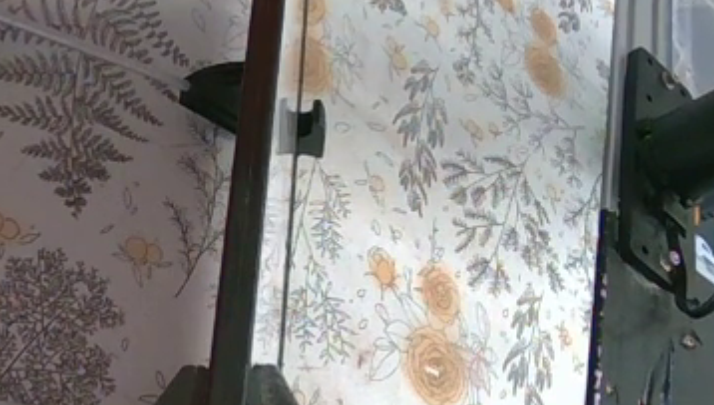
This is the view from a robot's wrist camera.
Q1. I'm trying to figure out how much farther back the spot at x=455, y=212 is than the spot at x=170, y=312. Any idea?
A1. around 0.144 m

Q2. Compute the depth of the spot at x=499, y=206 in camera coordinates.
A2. around 0.505 m

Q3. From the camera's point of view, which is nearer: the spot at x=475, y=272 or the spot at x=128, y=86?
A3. the spot at x=128, y=86

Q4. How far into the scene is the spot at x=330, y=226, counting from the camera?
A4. around 0.411 m

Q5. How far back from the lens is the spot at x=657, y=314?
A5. around 0.565 m

